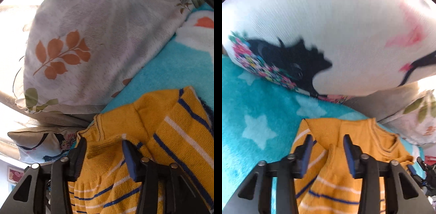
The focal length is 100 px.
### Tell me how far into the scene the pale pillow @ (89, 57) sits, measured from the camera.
12.6 centimeters

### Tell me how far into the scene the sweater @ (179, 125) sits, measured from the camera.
7.3 centimeters

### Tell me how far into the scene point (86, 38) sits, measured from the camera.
10.2 centimeters

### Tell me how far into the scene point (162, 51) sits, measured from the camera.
12.8 centimeters

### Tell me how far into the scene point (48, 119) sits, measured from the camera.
31.2 centimeters

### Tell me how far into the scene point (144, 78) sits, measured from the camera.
15.2 centimeters

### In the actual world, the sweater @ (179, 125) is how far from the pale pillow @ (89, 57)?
13.3 centimeters

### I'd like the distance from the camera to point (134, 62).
15.1 centimeters

